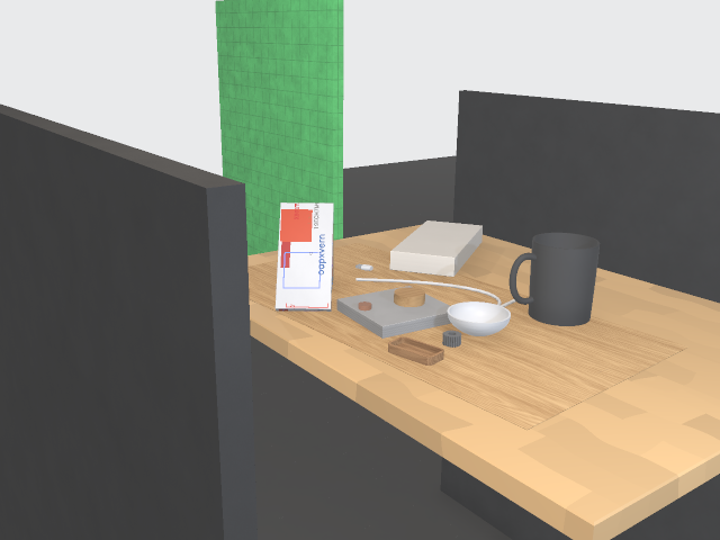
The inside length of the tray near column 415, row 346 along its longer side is 65 millimetres.
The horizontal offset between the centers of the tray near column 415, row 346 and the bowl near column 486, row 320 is 124 millimetres.
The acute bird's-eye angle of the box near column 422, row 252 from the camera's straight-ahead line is 20°.
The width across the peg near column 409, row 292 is 46 millimetres.
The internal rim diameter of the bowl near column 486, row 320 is 82 millimetres.
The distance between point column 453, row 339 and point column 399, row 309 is 116 millimetres.
